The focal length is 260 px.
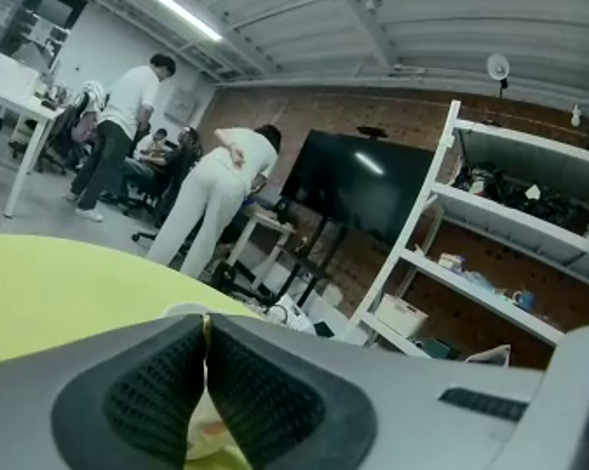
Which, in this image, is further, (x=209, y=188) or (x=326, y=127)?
(x=326, y=127)

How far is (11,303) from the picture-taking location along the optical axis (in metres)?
0.168

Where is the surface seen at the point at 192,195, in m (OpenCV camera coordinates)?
(-0.709, -0.270, 1.755)

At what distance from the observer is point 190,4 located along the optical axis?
2.819m

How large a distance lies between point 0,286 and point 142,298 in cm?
19.5

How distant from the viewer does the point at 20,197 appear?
1417 millimetres

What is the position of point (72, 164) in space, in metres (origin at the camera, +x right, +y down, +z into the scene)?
(-3.106, -0.943, 2.763)

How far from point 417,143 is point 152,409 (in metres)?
3.046

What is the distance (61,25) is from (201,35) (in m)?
2.672

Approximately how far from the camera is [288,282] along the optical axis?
2.575 m

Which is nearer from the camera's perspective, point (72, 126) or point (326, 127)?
point (72, 126)

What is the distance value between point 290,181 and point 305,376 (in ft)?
9.021

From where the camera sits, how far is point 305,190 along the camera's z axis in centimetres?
263.3

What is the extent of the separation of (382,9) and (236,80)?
3.526 m

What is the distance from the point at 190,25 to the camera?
3539mm

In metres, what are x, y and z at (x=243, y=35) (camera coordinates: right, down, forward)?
(-0.655, -3.337, 3.649)

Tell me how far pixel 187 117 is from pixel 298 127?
2.995 metres

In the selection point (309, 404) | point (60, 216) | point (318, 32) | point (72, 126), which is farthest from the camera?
point (318, 32)

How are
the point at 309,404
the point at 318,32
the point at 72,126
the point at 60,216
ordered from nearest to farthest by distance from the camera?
the point at 309,404 → the point at 60,216 → the point at 72,126 → the point at 318,32

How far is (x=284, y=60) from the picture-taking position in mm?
4055

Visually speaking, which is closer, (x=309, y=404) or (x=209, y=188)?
(x=309, y=404)

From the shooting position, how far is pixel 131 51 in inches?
141.04

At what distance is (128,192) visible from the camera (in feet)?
9.374
